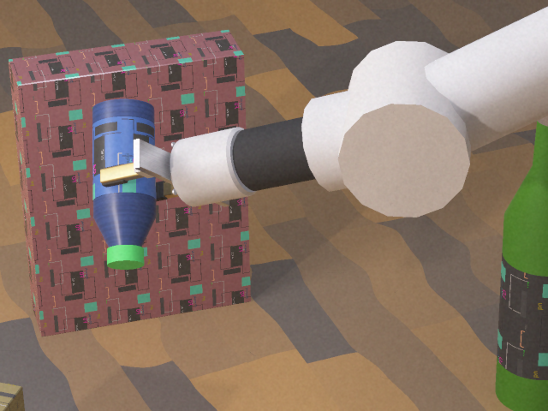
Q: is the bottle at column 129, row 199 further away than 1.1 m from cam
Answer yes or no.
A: Yes
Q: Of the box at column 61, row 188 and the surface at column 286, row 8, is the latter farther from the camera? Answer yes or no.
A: Yes
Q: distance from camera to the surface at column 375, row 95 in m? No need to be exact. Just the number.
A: 1.4
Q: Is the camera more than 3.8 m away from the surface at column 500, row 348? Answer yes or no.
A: No
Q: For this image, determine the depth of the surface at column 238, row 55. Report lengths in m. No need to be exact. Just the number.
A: 1.8
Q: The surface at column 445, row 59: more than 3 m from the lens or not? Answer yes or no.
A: No
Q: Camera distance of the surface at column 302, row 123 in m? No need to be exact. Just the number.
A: 1.5
